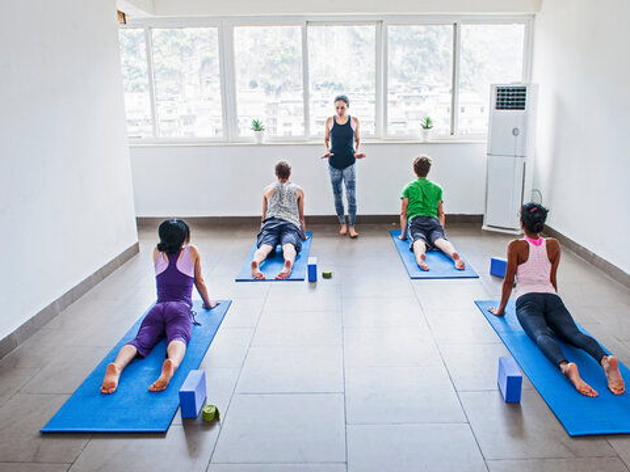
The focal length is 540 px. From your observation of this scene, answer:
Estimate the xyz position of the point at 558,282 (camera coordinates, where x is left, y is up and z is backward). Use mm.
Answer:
(-1988, -381, -4336)

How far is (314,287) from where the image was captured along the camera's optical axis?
430 cm

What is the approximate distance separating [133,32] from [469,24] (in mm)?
3932

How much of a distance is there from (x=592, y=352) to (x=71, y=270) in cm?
357

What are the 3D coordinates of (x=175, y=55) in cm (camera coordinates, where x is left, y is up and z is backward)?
(163, 212, -645)

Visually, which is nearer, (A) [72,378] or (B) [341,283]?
(A) [72,378]

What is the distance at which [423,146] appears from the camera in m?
6.33

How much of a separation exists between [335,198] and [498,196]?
1.82 metres

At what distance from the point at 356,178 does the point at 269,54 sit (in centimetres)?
177

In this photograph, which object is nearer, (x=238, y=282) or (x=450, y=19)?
(x=238, y=282)

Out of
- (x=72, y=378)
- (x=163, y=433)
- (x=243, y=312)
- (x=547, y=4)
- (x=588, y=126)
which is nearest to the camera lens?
(x=163, y=433)

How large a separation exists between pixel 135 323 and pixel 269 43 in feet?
12.9

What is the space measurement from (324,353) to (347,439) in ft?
2.78

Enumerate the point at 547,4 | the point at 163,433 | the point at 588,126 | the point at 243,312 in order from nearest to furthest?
the point at 163,433, the point at 243,312, the point at 588,126, the point at 547,4

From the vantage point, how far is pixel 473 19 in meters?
6.22

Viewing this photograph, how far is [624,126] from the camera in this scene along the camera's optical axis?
4.22 m

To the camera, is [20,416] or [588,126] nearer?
[20,416]

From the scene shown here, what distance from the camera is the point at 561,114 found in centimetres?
548

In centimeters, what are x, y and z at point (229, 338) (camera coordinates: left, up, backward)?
(53, -64, -342)

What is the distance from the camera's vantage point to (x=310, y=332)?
11.4 ft

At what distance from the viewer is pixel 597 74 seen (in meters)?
4.67

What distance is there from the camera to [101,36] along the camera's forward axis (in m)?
4.82

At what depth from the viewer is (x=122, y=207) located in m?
5.15
